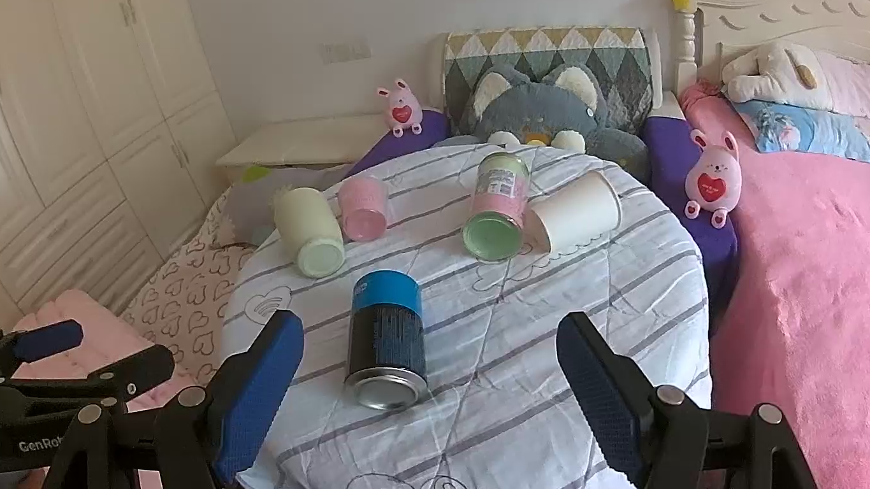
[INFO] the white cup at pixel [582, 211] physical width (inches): 2.4
